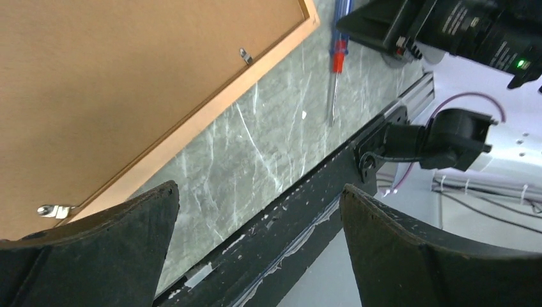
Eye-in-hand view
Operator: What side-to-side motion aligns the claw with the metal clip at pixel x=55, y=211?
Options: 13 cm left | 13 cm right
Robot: 13 cm left
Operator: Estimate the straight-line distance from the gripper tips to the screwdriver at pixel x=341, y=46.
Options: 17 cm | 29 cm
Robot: 29 cm
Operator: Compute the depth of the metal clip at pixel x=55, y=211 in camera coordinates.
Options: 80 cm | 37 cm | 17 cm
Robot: 17 cm
